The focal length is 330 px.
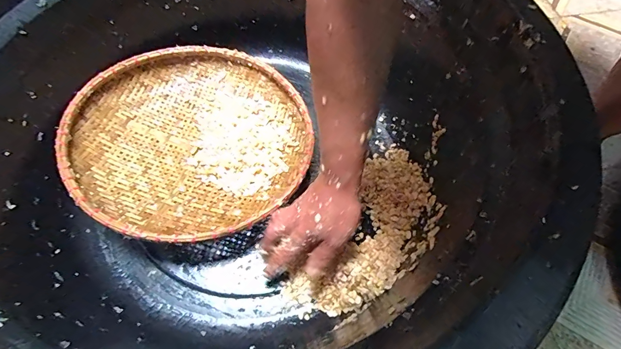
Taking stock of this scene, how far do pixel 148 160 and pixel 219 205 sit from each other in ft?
0.470

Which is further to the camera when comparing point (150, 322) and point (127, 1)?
point (127, 1)

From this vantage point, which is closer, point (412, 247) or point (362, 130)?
point (362, 130)

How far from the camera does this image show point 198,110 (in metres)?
0.585

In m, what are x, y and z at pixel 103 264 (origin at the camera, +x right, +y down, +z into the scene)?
(-0.284, 0.124, 0.450)

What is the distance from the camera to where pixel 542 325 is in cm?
21.2

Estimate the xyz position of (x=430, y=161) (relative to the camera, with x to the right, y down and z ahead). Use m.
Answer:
(0.183, -0.020, 0.502)

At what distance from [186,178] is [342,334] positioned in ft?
1.073

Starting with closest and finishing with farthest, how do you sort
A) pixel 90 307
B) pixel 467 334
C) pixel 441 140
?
pixel 467 334 < pixel 90 307 < pixel 441 140

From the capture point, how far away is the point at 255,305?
1.470 ft

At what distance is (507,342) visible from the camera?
0.675ft

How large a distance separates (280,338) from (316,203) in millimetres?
185

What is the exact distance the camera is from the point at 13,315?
266 mm

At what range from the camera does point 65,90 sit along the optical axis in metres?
0.471

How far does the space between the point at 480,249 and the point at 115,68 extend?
0.573m

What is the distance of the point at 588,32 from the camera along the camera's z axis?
0.761 metres

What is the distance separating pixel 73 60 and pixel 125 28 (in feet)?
0.305

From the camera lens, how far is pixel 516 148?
1.091ft

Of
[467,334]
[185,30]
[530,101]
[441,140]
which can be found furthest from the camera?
[185,30]

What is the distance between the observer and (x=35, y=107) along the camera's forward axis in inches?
17.07

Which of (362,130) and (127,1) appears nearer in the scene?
(362,130)

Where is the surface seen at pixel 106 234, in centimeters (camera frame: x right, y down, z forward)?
(-29.8, 8.8, 47.8)

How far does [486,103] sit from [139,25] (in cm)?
52.9
